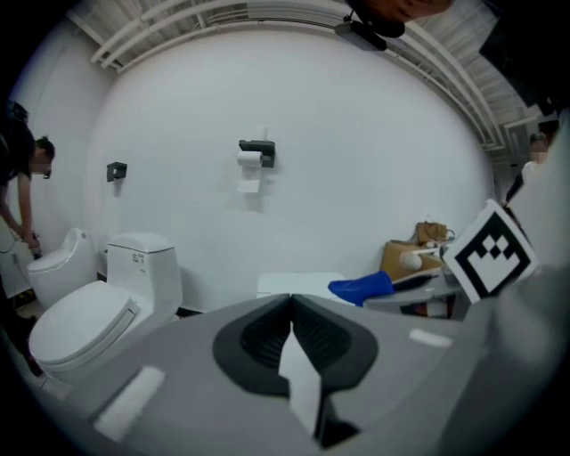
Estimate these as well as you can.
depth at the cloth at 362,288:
16.7 centimeters
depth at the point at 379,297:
13.9 centimeters
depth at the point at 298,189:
69.8 centimeters
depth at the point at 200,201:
66.7 centimeters
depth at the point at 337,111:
65.1 centimeters
